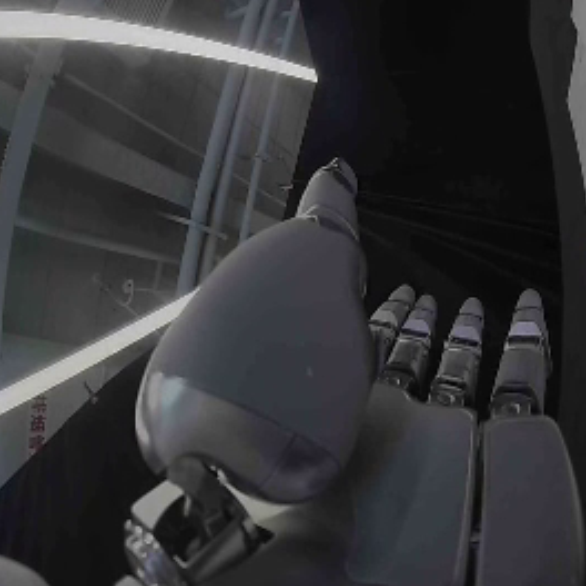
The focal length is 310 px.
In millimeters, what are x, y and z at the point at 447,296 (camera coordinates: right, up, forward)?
(492, -27, 894)

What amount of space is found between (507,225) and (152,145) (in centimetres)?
235.9

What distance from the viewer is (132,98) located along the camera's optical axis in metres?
1.869

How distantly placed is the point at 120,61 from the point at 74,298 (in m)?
1.498

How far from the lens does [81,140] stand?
5.477ft

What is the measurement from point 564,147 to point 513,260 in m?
0.597

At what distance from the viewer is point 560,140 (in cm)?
30.4

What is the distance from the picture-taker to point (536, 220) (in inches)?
31.13

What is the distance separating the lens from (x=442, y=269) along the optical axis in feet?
3.083

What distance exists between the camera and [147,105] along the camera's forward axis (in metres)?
1.967

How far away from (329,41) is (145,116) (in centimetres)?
147.9

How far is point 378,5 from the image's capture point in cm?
112.3

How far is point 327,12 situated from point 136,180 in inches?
65.94

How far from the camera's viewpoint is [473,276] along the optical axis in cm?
86.0

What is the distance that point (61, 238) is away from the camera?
1.857 metres

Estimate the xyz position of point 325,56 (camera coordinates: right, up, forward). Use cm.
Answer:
(18.7, 115.1, 157.3)

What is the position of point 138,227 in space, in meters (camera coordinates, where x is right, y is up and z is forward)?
(-1.265, 0.373, 2.257)

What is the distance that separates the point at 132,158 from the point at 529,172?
2.416m
